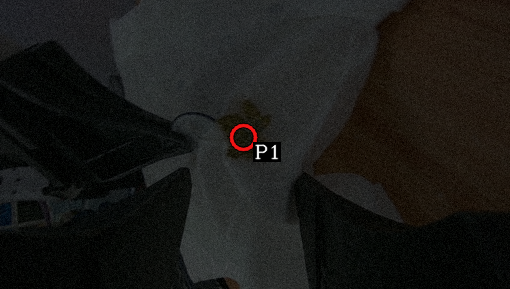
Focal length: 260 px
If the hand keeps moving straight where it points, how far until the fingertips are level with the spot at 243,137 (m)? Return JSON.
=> {"result_m": 0.030}
